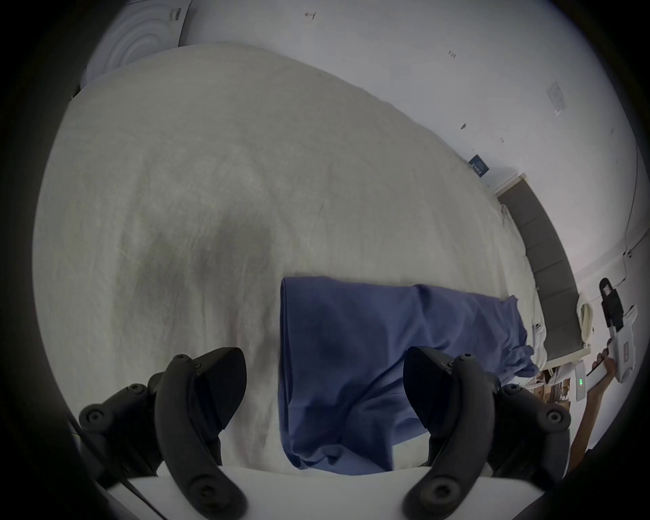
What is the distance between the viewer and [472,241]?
349 millimetres

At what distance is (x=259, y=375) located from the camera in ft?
0.35

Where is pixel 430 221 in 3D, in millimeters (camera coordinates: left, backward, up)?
(-169, -276, 62)

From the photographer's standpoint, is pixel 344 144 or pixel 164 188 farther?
pixel 344 144

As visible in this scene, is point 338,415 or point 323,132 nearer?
point 338,415

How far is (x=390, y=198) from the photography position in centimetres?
24.7

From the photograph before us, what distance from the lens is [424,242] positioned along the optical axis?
24.2 cm

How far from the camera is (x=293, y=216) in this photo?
0.540 ft

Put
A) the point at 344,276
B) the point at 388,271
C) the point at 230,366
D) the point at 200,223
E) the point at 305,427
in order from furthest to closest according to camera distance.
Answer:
the point at 388,271 > the point at 344,276 > the point at 200,223 > the point at 305,427 > the point at 230,366

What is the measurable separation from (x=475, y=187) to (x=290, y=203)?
35.40 inches

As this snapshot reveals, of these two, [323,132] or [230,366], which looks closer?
[230,366]

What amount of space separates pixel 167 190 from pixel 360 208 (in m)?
0.20

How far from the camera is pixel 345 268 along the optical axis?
16.8 cm

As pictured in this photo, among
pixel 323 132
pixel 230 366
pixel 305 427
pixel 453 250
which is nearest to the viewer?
pixel 230 366

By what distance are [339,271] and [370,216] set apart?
0.277 ft

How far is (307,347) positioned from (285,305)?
34 millimetres

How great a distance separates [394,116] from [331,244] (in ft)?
2.26

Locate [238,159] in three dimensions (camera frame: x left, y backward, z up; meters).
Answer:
(0.087, -0.163, 0.102)

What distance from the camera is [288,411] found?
0.336 ft

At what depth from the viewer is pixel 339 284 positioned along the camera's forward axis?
0.15 metres

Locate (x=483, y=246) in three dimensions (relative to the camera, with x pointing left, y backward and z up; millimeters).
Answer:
(-408, -385, 36)

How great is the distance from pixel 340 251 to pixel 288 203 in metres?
0.07

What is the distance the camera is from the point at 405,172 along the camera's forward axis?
30.9cm
